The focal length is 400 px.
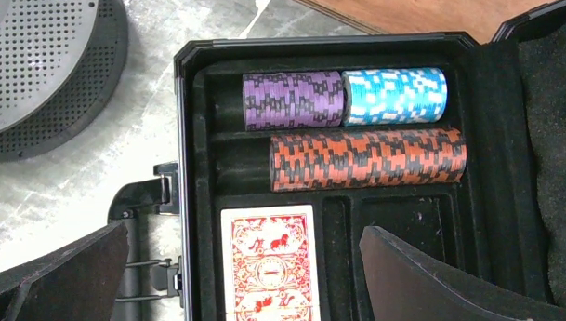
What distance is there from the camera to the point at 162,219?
30.1cm

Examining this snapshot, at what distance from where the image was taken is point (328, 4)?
332 millimetres

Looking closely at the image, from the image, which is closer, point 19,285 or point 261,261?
point 19,285

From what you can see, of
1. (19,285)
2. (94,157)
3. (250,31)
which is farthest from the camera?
(250,31)

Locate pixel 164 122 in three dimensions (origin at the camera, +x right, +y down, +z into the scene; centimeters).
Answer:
(-9.3, -3.0, 31.4)

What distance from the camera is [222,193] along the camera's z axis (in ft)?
0.94

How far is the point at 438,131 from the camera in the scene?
11.50 inches

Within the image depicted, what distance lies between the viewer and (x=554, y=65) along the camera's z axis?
0.904ft

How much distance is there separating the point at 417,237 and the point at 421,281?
0.23m

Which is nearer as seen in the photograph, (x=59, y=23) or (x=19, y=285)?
(x=19, y=285)

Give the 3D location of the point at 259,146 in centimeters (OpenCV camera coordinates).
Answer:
(-1.8, -1.0, 30.1)

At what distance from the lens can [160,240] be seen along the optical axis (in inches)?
11.74

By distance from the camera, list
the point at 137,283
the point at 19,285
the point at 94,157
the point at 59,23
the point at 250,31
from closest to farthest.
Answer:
1. the point at 19,285
2. the point at 59,23
3. the point at 137,283
4. the point at 94,157
5. the point at 250,31

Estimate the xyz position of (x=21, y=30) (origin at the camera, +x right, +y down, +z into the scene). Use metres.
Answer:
(-0.165, -0.082, 0.248)

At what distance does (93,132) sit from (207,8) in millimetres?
136

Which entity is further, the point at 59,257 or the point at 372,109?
the point at 372,109

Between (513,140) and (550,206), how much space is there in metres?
0.05

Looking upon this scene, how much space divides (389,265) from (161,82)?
256mm

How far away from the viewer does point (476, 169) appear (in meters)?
0.29

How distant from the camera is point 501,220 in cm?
27.1

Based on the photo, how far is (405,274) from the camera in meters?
0.11

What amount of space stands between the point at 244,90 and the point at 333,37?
0.07m

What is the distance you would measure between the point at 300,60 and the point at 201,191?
11.8 cm
